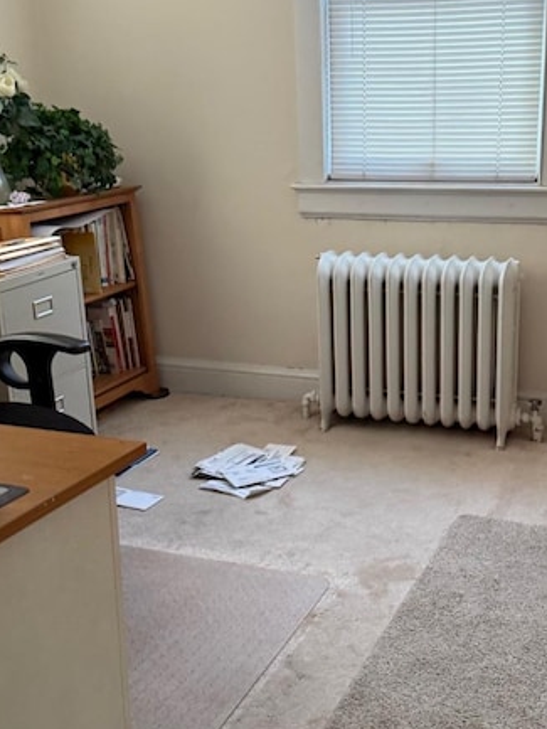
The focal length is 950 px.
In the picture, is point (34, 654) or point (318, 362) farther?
point (318, 362)

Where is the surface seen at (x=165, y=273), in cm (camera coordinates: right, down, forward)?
(-46, -39, 415)

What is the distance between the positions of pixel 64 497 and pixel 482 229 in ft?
8.21

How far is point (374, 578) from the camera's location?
2576mm

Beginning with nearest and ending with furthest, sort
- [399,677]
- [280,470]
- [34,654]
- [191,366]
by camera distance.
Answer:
1. [34,654]
2. [399,677]
3. [280,470]
4. [191,366]

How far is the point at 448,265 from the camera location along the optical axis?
3.39 metres

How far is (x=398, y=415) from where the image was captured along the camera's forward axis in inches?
142

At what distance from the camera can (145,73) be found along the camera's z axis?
3.93 m

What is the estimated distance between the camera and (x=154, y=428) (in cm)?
381

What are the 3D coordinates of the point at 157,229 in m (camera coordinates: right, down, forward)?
(-0.49, -0.57, 4.10)

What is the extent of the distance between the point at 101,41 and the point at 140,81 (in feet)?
0.75

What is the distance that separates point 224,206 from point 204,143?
26 cm

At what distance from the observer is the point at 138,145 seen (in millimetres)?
4025

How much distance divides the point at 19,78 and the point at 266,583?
212cm

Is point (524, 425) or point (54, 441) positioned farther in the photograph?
point (524, 425)

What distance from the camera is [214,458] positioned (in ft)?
11.2

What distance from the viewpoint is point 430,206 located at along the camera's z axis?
3563 millimetres

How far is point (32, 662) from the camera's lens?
1.36 metres

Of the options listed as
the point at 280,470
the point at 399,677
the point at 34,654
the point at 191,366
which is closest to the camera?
the point at 34,654

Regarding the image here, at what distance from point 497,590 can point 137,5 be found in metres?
2.70

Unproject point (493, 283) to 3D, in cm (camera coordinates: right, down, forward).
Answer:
(78, -28, 332)

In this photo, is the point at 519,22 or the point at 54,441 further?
the point at 519,22

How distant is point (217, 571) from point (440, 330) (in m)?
1.32
